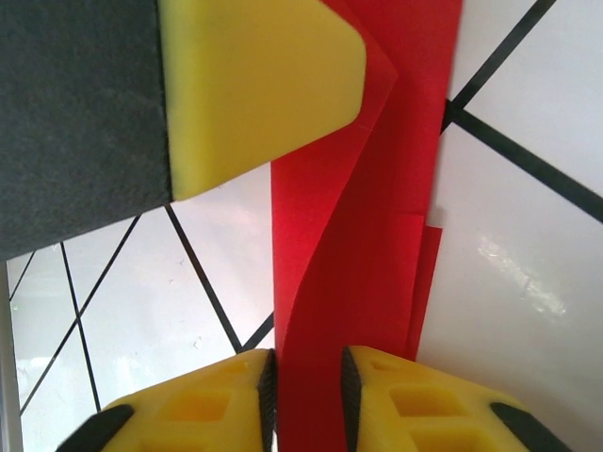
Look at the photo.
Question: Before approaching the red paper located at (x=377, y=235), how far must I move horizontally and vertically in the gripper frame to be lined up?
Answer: right by 18mm / up by 28mm

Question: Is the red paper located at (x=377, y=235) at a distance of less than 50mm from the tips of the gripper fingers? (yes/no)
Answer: yes

